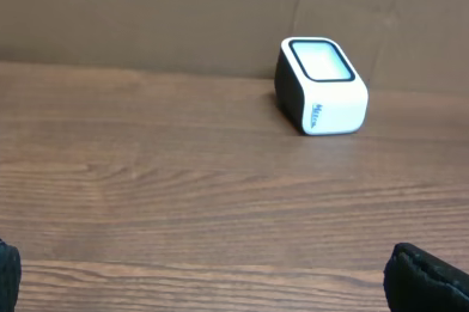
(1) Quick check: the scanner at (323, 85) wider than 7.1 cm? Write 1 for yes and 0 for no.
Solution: 1
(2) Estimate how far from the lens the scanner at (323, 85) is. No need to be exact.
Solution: Roughly 47 cm from the viewpoint.
